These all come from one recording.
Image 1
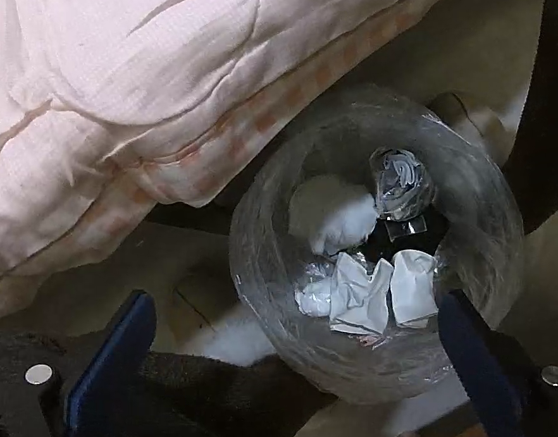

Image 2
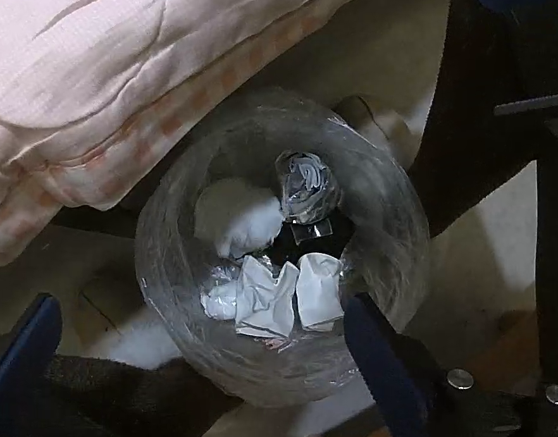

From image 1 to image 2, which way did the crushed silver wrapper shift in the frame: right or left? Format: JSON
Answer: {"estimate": "left"}
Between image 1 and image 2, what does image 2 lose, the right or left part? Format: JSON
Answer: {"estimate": "left"}
